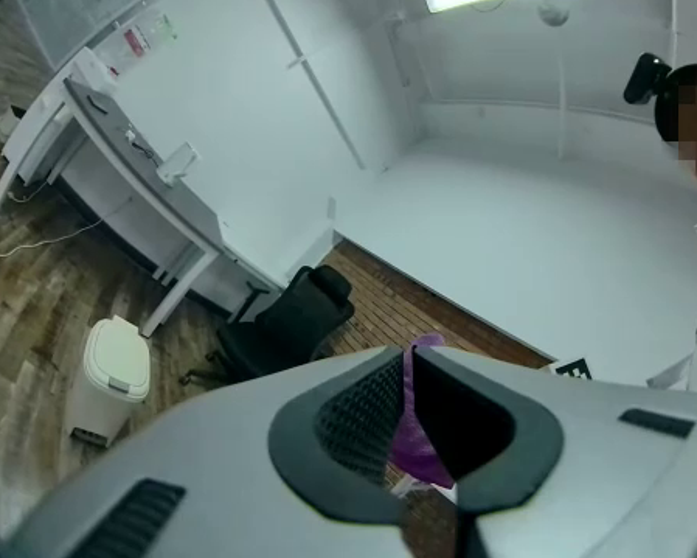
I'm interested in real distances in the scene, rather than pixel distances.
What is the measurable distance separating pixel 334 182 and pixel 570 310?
2.179 m

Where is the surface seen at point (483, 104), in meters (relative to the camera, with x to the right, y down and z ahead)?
(1.173, -1.568, 1.520)

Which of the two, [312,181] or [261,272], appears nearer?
[261,272]

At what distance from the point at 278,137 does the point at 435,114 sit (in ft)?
5.609

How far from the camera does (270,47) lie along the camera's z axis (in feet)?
4.371

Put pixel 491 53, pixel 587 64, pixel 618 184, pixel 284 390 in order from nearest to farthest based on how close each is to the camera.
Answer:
pixel 284 390 → pixel 587 64 → pixel 618 184 → pixel 491 53

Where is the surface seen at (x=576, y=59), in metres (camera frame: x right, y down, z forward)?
(1.417, -1.385, 0.630)

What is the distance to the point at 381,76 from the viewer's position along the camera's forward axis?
184.4cm

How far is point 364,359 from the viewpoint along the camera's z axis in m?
0.099

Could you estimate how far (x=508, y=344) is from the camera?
3.751ft

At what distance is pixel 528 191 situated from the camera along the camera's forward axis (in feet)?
4.312

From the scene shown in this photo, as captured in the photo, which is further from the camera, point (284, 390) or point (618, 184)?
point (618, 184)

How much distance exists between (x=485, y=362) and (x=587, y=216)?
1.729 m

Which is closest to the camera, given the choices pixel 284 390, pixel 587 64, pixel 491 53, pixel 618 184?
pixel 284 390

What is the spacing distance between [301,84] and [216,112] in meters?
0.739

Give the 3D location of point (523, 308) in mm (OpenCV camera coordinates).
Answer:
(924, 200, 1060)

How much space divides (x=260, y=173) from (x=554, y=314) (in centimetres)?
229.8

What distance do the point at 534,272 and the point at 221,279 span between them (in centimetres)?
244.8

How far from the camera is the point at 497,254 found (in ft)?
4.209

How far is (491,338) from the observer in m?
1.217

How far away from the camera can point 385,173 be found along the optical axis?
242.7 centimetres

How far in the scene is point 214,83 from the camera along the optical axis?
1.318 metres
